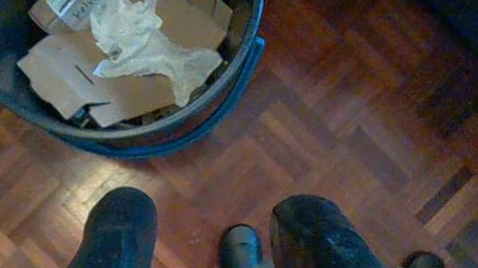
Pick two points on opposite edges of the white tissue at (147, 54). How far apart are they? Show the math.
Real span ≈ 14.9 cm
Edges: (97, 9), (190, 94)
Apparent span = √((190 − 97)² + (94 − 9)²) = 126 px
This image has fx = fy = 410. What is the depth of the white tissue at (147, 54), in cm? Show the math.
Depth = focal length × real span ÷ apparent span = 410 × 14.9 ÷ 126 = 48.5 cm
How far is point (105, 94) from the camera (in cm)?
44.6
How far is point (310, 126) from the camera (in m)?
0.653
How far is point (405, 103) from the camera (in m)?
0.662
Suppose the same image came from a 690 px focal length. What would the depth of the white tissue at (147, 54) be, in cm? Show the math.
Depth = focal length × real span ÷ apparent span = 690 × 14.9 ÷ 126 = 81.6 cm
